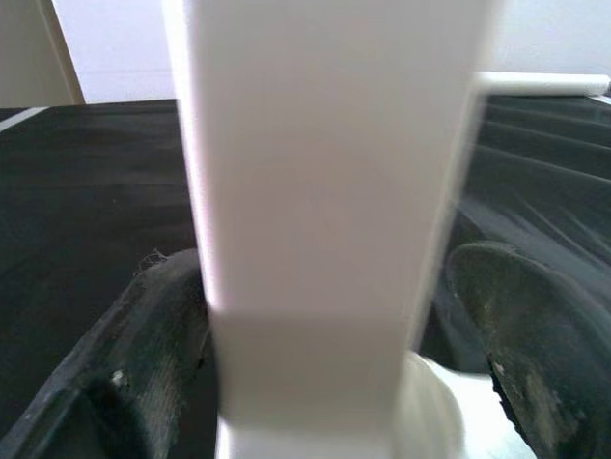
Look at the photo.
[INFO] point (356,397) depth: 0.082 m
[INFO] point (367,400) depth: 0.083 m
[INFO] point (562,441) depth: 0.062 m
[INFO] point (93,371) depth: 0.058 m
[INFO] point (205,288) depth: 0.073 m
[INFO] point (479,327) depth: 0.088 m
